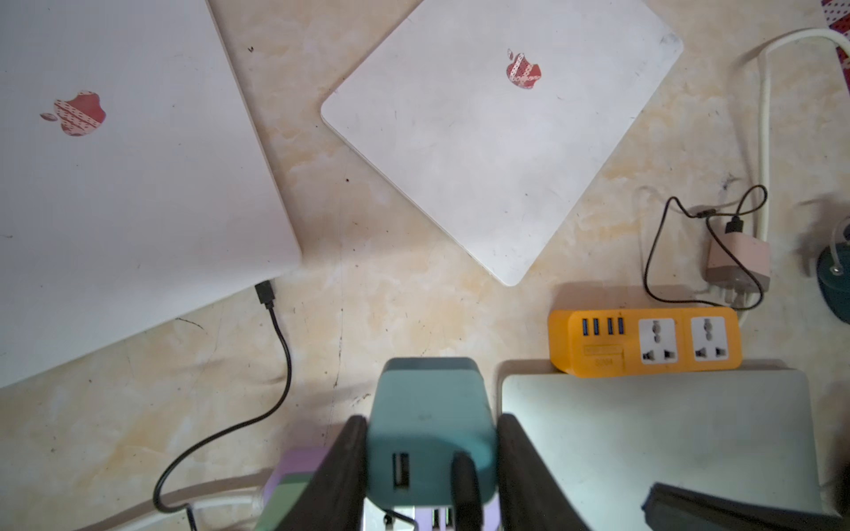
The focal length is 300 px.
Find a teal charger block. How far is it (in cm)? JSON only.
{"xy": [432, 417], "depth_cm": 9.3}
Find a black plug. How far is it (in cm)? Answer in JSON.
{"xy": [264, 288], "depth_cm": 22.5}
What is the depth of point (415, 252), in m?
0.254
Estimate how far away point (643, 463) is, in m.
0.247
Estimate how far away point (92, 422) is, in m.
0.209
